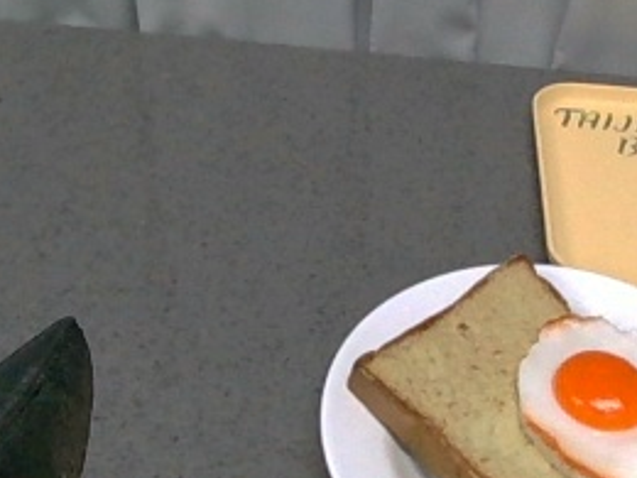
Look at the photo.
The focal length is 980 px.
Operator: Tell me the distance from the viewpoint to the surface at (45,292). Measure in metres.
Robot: around 0.532 metres
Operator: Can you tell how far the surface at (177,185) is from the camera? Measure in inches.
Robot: around 24.2 inches
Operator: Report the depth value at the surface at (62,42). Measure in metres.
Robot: around 0.770 metres
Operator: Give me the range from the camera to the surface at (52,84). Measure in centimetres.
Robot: around 71.4 centimetres
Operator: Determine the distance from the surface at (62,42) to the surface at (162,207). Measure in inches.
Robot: around 9.6 inches
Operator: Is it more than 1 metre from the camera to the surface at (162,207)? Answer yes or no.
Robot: no
